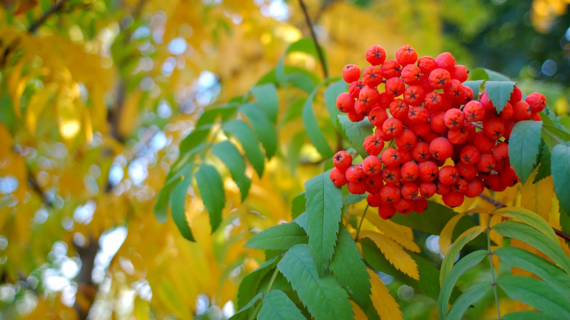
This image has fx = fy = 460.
What is the longest measurement of the green leaflet near (322,218)? 4.6 centimetres
How about the cluster of red berries near (427,133), does it exceed 20 centimetres across? (yes/no) no
what is distance of the cluster of red berries near (427,133) to the camera 21.5 centimetres
Range to the green leaflet near (322,218)? 20.8 centimetres
